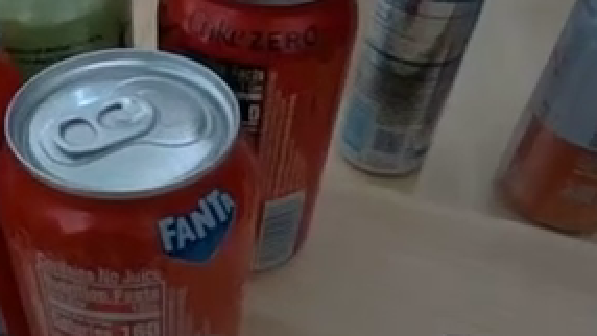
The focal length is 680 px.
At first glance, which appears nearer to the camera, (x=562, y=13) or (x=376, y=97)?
(x=376, y=97)

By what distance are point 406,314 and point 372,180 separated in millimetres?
133

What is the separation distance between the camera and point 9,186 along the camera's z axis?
0.14 meters

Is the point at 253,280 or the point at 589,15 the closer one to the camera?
the point at 253,280

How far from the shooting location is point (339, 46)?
0.743ft

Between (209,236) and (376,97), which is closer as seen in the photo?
(209,236)

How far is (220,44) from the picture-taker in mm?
210

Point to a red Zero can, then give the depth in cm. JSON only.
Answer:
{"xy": [259, 69], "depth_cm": 21.4}

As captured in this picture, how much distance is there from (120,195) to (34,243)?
2.5cm

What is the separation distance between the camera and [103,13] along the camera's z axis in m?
0.22

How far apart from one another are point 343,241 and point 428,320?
51 mm

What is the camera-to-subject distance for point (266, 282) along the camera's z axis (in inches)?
11.21

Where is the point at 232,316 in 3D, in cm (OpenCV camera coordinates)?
(-1.8, 4.0, 18.2)

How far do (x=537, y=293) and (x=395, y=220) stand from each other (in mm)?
66

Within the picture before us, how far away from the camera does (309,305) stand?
27.9 cm

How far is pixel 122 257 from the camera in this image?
14.2cm

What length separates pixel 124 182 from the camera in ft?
0.46

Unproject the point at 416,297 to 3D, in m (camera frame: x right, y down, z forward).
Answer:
(0.048, 0.054, 0.290)
